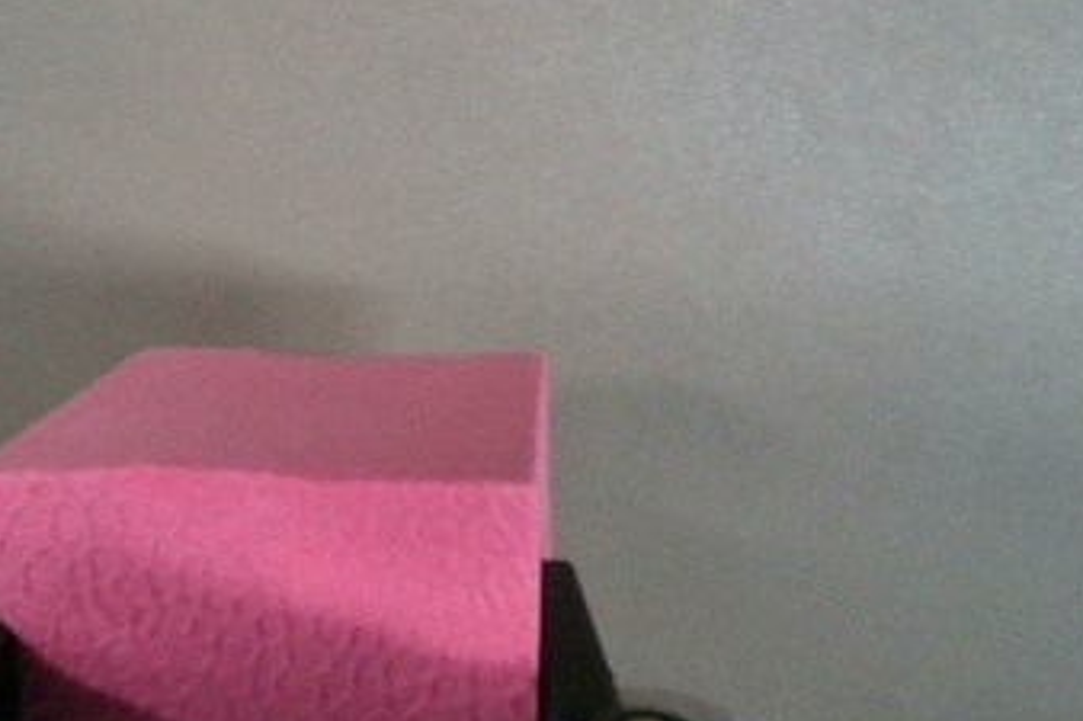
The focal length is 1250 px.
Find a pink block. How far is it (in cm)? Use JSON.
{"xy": [261, 559], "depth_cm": 12.2}
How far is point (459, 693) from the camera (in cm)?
12.1
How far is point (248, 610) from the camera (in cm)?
12.3
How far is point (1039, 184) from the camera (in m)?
0.240
